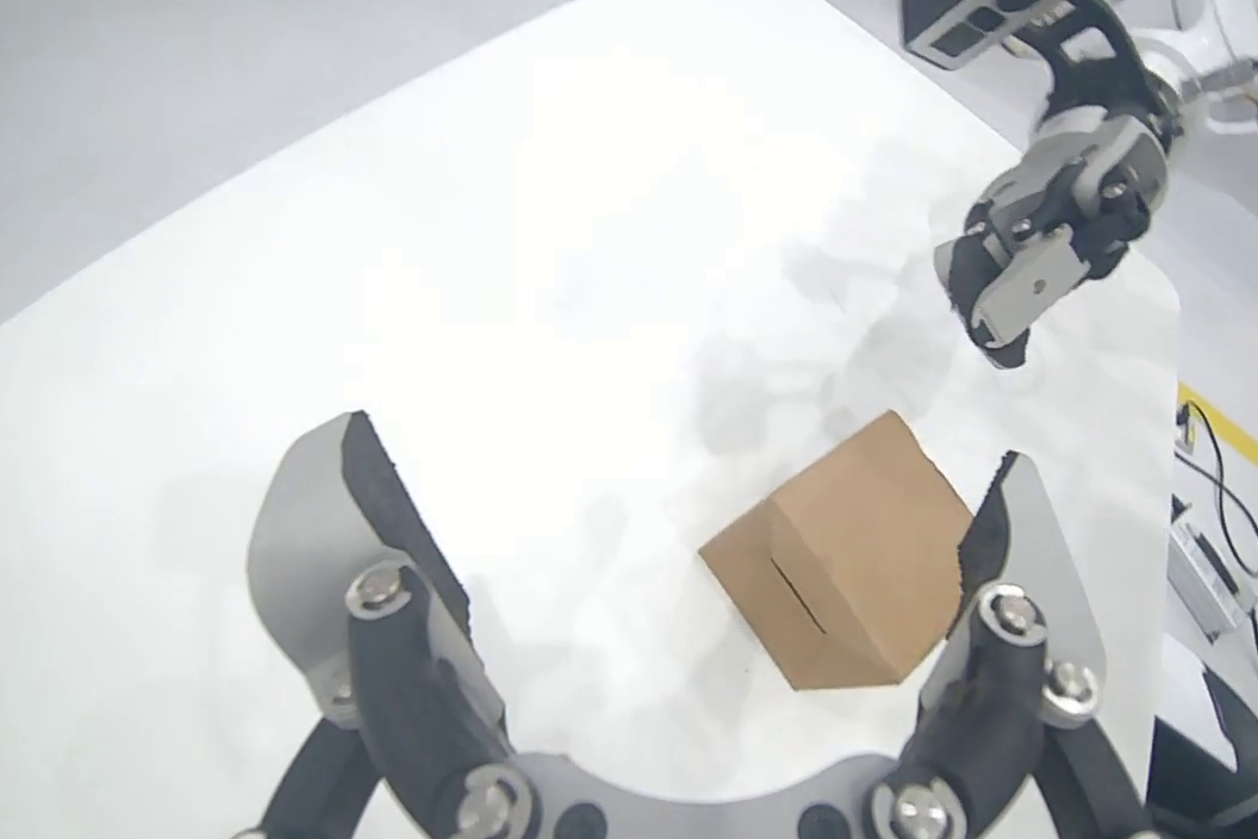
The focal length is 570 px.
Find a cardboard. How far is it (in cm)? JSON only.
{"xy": [842, 576], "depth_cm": 20.8}
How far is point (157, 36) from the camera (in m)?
1.005
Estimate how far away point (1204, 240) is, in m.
1.998
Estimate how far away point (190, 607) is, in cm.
19.8
